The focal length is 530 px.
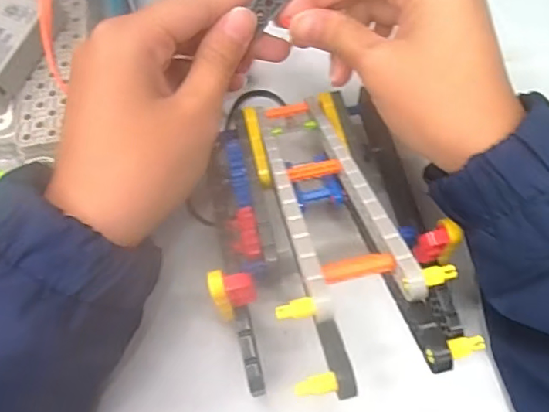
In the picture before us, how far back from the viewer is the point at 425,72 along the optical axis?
0.21m

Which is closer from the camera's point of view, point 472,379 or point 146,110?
point 146,110

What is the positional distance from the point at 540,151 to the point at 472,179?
0.03 meters

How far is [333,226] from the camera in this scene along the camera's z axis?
0.27 meters

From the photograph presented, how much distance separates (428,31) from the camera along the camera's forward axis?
0.675 feet

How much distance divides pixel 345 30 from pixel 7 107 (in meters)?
0.18

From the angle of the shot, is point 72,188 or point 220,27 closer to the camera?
point 72,188

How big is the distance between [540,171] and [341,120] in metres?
0.12

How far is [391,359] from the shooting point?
0.27 m

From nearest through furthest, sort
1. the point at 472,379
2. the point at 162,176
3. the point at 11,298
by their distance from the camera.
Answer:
1. the point at 11,298
2. the point at 162,176
3. the point at 472,379

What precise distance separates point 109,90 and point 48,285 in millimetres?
75

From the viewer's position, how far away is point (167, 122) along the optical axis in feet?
0.69

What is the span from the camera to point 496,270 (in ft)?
0.72

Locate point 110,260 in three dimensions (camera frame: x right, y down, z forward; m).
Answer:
(-0.061, 0.020, 0.203)

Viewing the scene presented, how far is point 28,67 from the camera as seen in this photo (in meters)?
0.29

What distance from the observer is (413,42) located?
0.21m

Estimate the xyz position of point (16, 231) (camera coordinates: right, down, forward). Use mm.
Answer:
(-91, 9, 194)

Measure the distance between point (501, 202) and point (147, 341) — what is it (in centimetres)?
18.2

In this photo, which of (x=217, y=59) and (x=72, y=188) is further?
(x=217, y=59)

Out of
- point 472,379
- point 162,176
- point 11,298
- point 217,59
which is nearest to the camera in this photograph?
point 11,298

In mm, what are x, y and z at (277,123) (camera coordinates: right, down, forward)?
(2, -52, 326)

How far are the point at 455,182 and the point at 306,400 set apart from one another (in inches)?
5.05

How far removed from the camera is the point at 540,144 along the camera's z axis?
0.639 ft
